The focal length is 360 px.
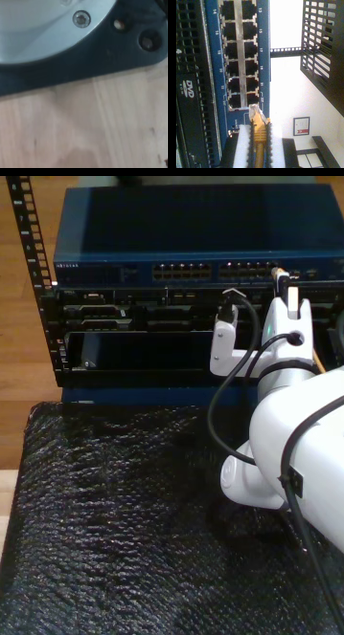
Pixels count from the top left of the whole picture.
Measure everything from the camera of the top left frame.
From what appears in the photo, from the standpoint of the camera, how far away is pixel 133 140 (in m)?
0.184

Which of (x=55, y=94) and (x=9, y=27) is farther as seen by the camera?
(x=55, y=94)

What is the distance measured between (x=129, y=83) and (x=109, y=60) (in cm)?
1.7

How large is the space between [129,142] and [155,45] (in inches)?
1.99

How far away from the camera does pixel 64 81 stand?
0.581ft

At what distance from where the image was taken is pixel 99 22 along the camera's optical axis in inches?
6.70

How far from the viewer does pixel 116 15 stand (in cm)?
18.3

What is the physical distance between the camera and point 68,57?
0.178 metres

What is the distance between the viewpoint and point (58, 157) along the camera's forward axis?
178 millimetres

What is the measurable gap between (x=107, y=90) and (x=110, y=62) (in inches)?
0.59

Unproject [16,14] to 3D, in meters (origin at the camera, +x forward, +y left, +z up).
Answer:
(0.149, 0.028, 0.029)

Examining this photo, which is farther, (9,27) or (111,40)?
(111,40)

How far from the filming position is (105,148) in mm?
182

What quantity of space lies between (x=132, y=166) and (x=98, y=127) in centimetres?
2.6

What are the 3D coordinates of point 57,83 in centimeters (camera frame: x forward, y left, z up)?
(17.6, 1.3, 0.0)

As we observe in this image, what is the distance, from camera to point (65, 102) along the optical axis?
7.13 inches

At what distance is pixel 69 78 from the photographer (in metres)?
0.177

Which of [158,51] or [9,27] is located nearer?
[9,27]

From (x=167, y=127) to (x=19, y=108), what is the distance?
75 millimetres

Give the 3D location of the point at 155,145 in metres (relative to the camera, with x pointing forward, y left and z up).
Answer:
(0.185, -0.036, -0.031)
